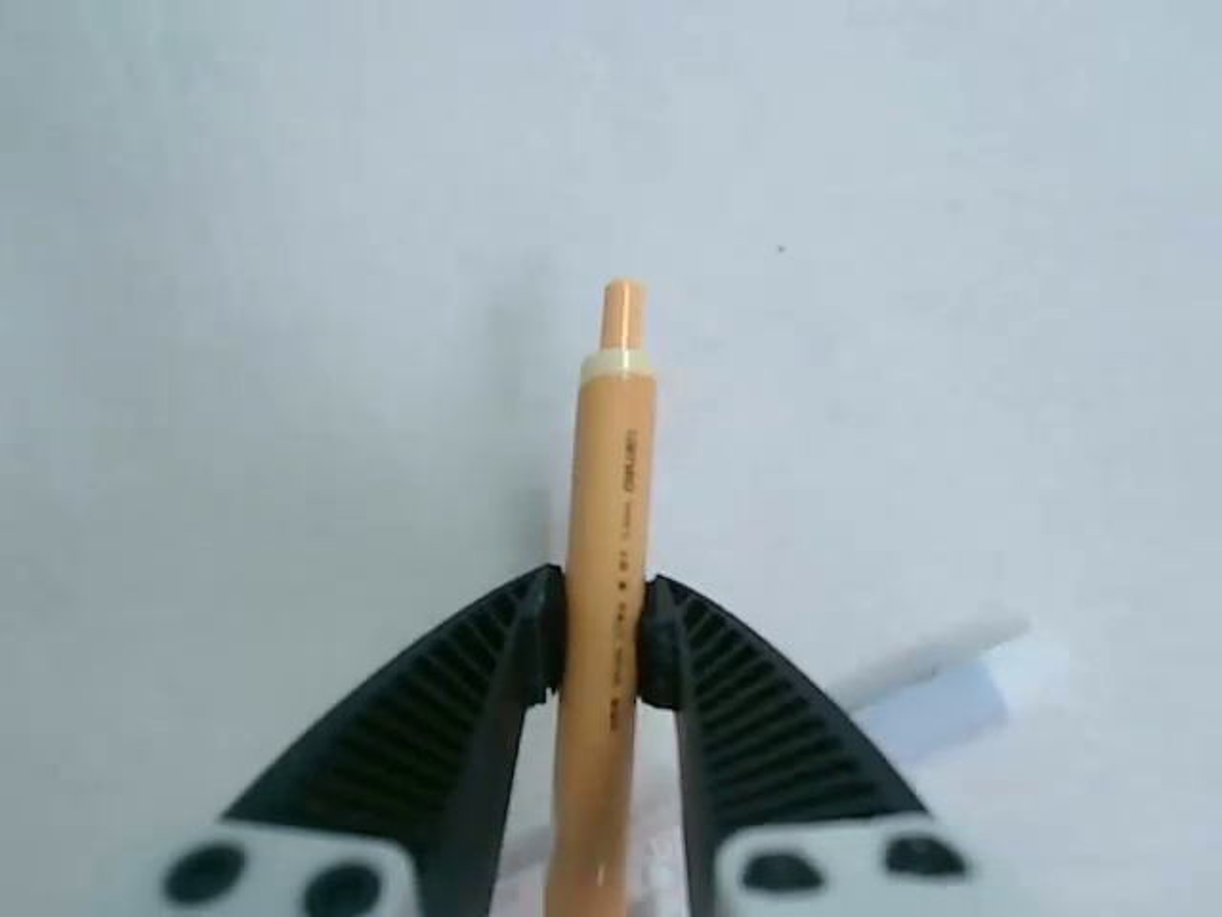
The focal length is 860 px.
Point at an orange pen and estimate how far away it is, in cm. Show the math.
Position in the image: (615, 478)
Endpoints: (565, 596), (643, 601)
Apparent span = √((643 − 565)² + (601 − 596)²) = 78 px
True span ≈ 1.2 cm
Distance = focal length × true span ÷ apparent span = 860 × 1.2 ÷ 78 = 13.2 cm
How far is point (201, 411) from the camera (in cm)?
15.0
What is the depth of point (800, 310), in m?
0.154
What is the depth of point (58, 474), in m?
0.149
